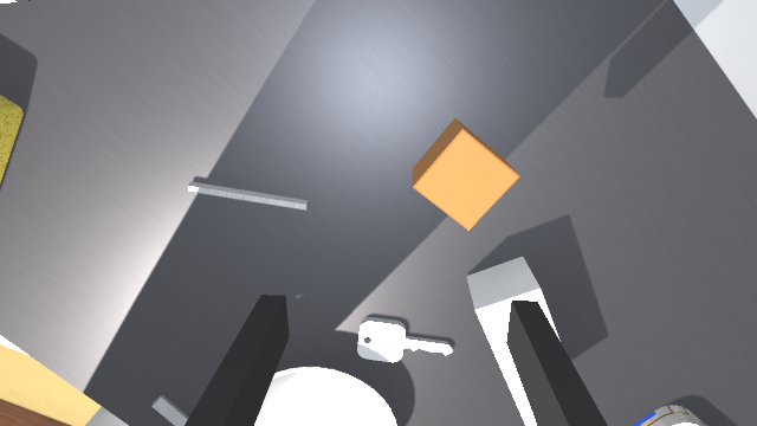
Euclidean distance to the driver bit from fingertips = 11 cm
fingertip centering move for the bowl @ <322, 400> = left: 4 cm, down: 11 cm
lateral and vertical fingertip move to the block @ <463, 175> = right: 2 cm, up: 3 cm
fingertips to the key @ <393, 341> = 11 cm
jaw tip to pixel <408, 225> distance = 8 cm
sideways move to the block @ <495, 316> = right: 4 cm
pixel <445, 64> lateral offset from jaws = right: 2 cm
